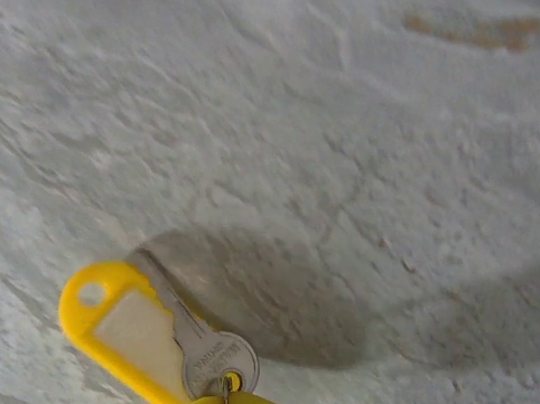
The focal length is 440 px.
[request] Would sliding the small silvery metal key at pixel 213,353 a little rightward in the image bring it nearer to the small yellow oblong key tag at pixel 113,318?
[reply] no
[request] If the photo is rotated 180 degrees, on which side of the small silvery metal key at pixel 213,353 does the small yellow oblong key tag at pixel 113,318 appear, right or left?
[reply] right
